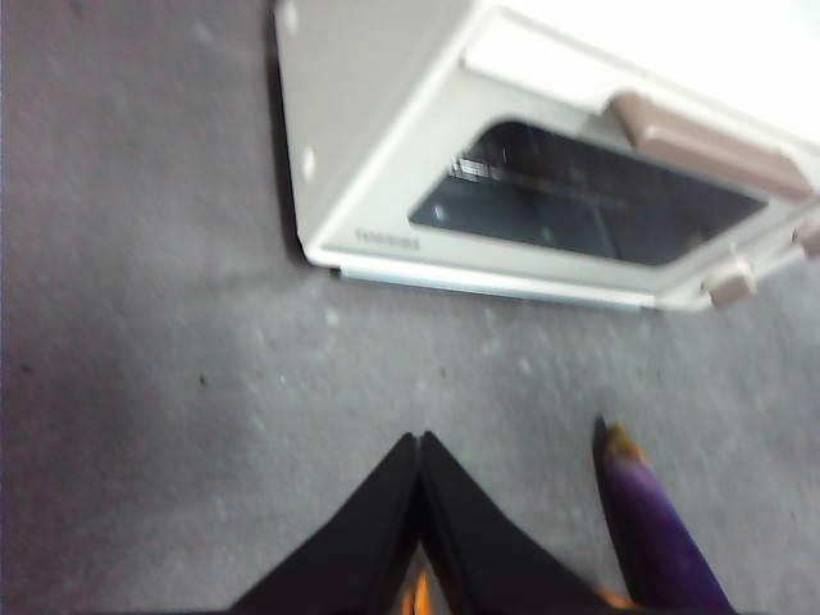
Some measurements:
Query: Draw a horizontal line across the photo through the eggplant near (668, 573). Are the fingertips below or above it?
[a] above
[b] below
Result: a
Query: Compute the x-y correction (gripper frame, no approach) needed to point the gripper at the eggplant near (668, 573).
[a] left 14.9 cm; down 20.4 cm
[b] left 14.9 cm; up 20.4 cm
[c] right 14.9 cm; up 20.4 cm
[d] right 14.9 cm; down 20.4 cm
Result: d
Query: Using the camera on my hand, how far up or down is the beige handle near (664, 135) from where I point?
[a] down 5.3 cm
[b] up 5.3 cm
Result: b
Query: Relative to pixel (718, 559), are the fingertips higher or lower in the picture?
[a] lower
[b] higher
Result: b
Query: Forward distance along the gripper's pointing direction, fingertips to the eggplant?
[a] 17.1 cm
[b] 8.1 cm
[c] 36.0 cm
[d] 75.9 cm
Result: a
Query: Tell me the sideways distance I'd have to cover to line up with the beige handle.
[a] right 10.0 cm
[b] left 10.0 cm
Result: a
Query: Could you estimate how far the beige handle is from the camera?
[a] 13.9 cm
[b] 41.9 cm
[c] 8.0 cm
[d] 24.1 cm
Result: d
